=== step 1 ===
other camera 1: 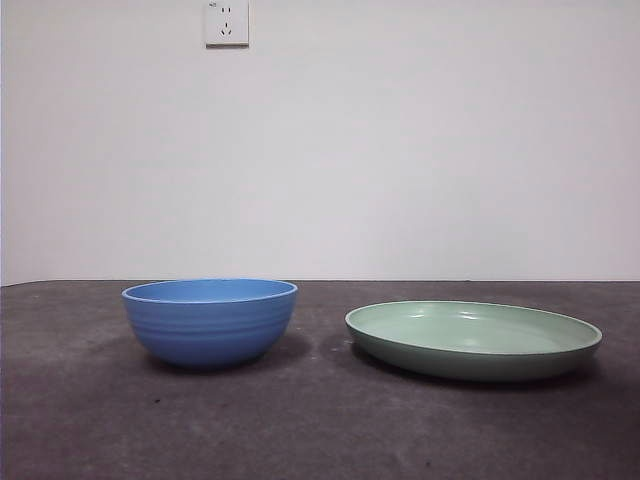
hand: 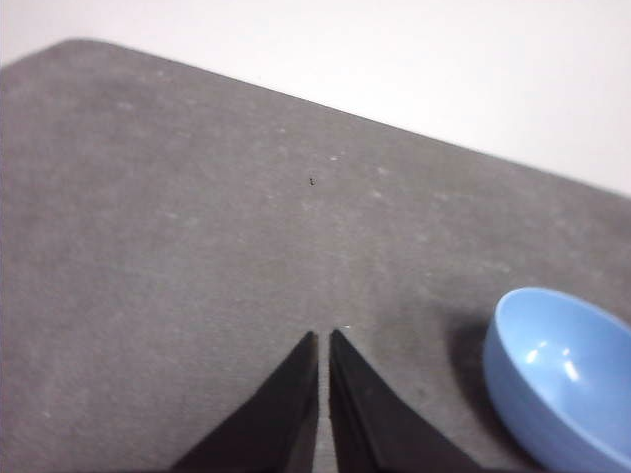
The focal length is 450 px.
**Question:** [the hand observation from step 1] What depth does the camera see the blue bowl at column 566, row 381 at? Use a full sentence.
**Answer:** Along the camera's viewing axis, the blue bowl at column 566, row 381 is 314 millimeters out.

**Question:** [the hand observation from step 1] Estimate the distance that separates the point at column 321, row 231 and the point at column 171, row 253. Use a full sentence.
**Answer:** The Euclidean distance from the point at column 321, row 231 to the point at column 171, row 253 measures 135 millimeters.

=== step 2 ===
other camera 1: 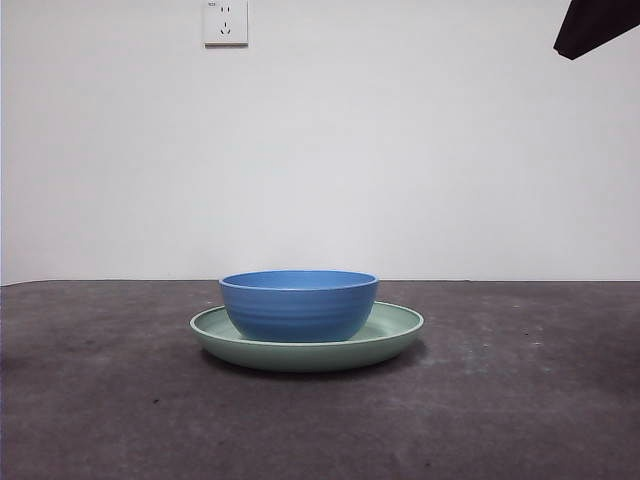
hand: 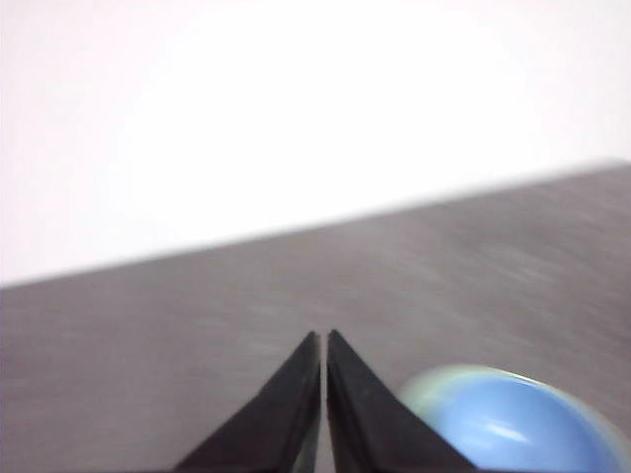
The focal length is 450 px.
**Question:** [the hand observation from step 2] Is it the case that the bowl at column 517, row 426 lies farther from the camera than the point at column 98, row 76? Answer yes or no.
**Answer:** No

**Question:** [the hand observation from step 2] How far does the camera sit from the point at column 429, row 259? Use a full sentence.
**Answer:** The point at column 429, row 259 is at a depth of 715 millimeters.

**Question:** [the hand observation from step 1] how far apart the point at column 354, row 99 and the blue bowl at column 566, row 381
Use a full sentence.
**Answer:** The 3D distance between the point at column 354, row 99 and the blue bowl at column 566, row 381 comes to 507 millimeters.

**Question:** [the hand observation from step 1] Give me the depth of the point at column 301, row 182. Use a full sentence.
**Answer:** The estimated depth of the point at column 301, row 182 from the camera is 467 millimeters.

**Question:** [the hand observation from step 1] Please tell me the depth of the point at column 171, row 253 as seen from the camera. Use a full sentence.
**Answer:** Measured from the camera, the point at column 171, row 253 is 317 millimeters away.

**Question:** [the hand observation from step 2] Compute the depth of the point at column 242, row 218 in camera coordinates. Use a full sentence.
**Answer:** Relative to the camera, the point at column 242, row 218 sits at a depth of 752 millimeters.

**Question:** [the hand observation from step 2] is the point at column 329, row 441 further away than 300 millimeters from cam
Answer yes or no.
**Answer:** Yes

